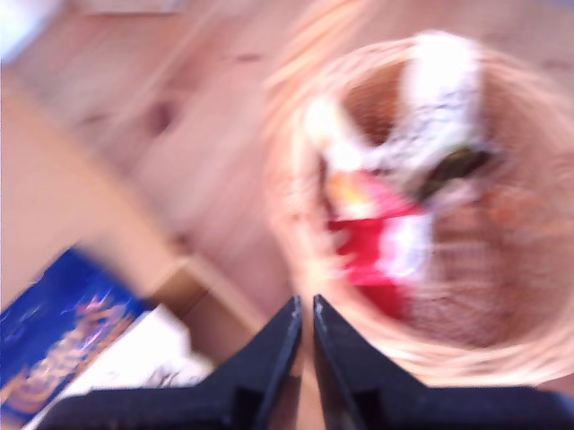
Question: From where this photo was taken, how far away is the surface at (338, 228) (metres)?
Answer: ~0.257 m

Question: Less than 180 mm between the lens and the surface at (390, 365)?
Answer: yes

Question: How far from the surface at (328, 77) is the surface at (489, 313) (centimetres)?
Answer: ~20.1 cm

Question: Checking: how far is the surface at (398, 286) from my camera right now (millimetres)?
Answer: ~230 mm

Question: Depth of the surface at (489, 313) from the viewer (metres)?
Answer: ~0.281 m

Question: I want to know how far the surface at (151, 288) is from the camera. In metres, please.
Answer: ~0.255 m

